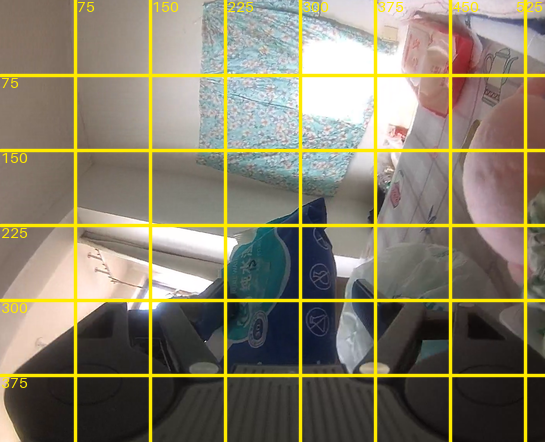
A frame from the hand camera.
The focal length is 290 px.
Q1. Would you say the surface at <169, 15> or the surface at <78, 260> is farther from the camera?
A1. surface at <78, 260>

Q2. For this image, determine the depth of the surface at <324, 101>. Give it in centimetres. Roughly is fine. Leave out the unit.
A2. 168

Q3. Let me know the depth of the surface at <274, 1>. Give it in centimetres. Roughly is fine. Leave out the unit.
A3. 133

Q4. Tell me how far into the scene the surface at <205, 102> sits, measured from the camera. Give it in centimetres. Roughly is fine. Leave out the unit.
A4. 186

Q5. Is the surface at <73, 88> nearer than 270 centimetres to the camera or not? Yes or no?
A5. Yes

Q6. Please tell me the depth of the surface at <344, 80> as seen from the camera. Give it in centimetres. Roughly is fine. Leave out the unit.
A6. 157

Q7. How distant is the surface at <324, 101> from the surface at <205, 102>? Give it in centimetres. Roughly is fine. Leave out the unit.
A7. 81

